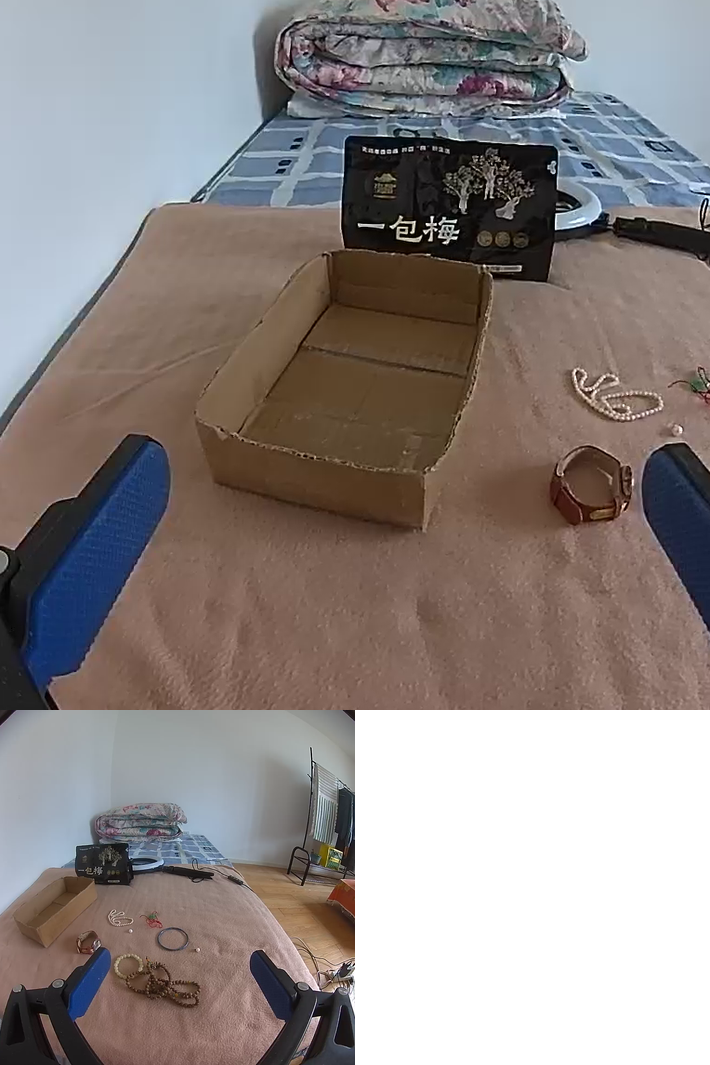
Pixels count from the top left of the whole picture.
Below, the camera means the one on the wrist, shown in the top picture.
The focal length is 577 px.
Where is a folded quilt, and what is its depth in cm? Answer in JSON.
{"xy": [427, 53], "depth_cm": 128.4}
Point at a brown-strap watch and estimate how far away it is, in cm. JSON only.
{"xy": [591, 485], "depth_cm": 37.6}
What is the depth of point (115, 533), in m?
0.087
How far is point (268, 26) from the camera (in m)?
1.333
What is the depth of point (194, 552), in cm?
33.0
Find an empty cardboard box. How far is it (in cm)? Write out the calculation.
Pixel: (347, 388)
Endpoints: (235, 349), (468, 404)
Span in the image = √((468 - 235)² + (404 - 349)²) = 239 px
True span ≈ 19.0 cm
Distance from the camera = focal length × true span / span in the image = 577 × 19.0 / 239 = 45.9 cm
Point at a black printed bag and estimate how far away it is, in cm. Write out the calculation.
Pixel: (449, 220)
Endpoints: (341, 198), (557, 214)
Span in the image = √((557 - 341)² + (214 - 198)²) = 217 px
True span ≈ 23.8 cm
Distance from the camera = focal length × true span / span in the image = 577 × 23.8 / 217 = 63.3 cm
